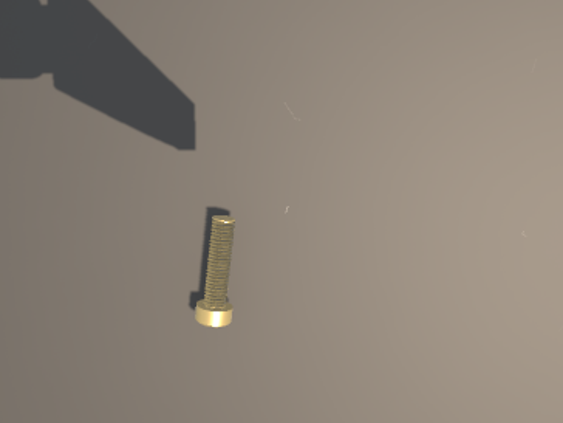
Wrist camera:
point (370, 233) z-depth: 33.2cm
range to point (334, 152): 32.5cm
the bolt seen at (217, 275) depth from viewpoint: 32.6cm
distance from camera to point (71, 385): 35.0cm
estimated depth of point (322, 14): 31.3cm
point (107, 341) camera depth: 34.5cm
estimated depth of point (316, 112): 32.2cm
